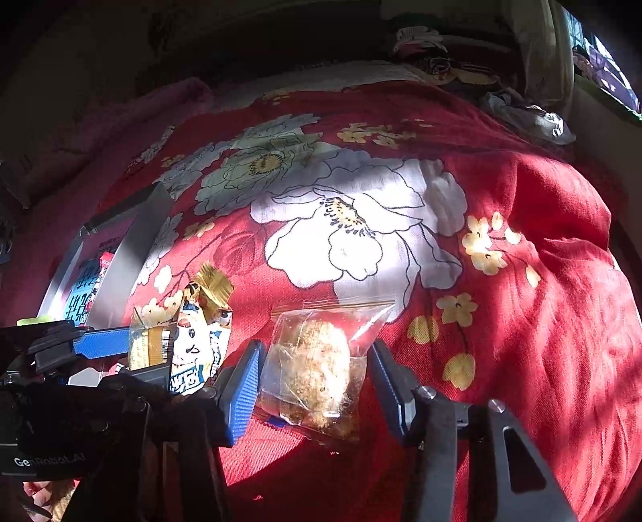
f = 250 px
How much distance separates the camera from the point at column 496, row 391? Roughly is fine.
3 in
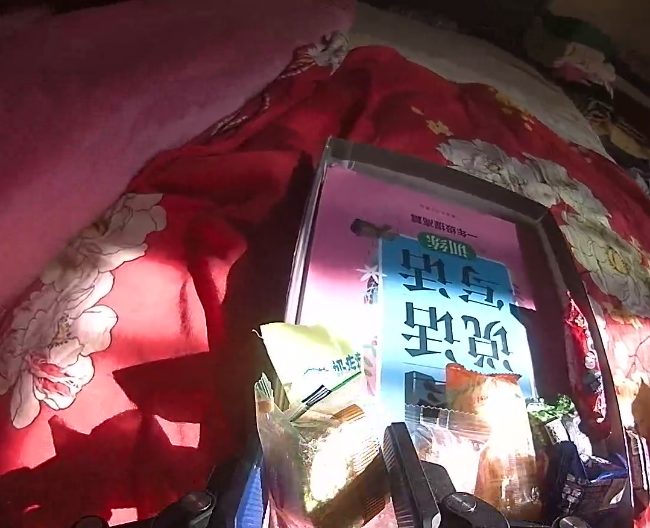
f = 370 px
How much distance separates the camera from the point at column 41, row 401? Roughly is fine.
6 in
